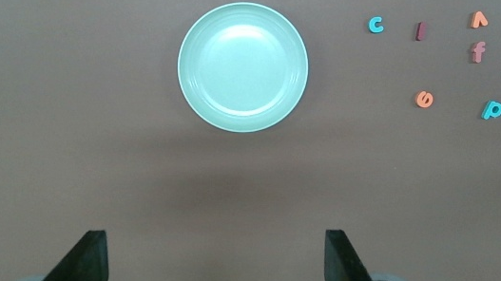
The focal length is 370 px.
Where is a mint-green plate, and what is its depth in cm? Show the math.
Location: (242, 56)
Endpoints: (178, 67), (307, 67)
Span in the image = 307 - 178 = 129 px
Physical span: about 19.6 cm
Distance from the camera = focal length * physical span / span in the image = 370 * 19.6 / 129 = 56.2 cm
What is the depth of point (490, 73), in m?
0.589
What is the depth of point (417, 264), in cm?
63.3
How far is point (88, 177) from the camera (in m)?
0.605
